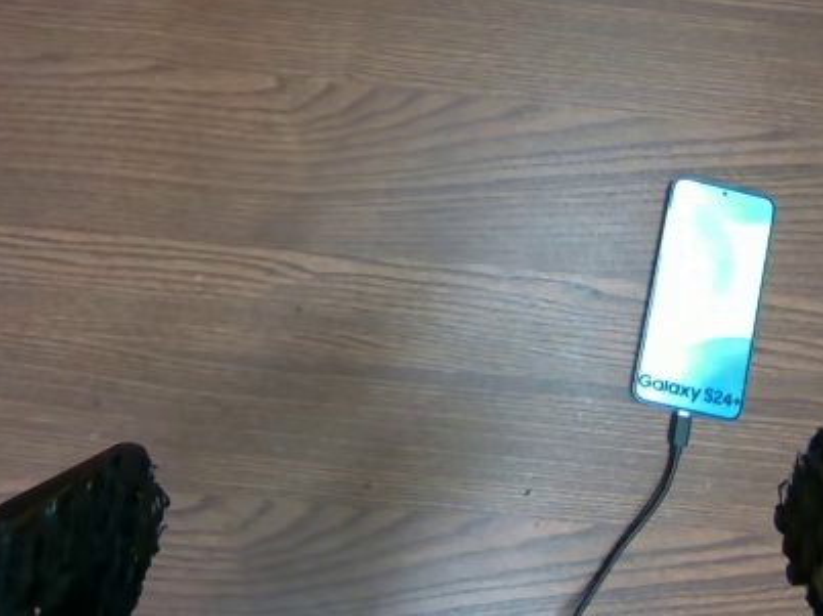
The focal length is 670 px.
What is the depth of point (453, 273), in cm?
45.3
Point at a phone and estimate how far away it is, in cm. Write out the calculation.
Pixel: (713, 254)
Endpoints: (685, 410), (726, 187)
Span in pixels = sqrt((726 - 685)^2 + (410 - 187)^2) = 227 px
Physical span ≈ 15.6 cm
Distance from the camera = focal length * physical span / span in pixels = 670 * 15.6 / 227 = 46.0 cm
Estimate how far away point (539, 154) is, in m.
0.468
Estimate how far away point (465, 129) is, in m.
0.468
